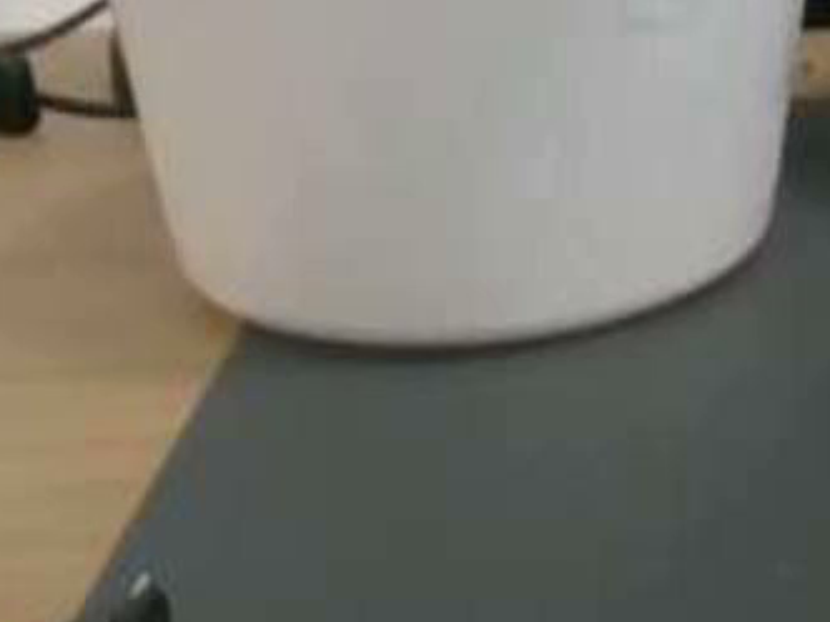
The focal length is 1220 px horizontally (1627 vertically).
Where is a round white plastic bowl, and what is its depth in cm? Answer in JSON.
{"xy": [462, 73], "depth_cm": 30.3}
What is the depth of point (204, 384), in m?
0.34
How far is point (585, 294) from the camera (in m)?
0.34
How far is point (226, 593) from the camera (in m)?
0.25
